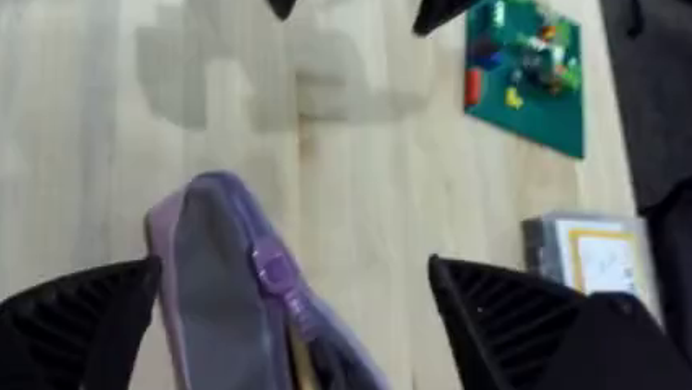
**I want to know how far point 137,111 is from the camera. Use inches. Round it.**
It's about 15 inches away.

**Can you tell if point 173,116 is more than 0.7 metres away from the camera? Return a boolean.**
false

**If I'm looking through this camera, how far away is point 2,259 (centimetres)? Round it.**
About 32 centimetres from the camera.

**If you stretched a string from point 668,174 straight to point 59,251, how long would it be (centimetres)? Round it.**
~244 centimetres

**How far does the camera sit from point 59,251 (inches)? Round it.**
Point 59,251 sits about 13 inches away.

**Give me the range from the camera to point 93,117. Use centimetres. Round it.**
It's 37 centimetres away.

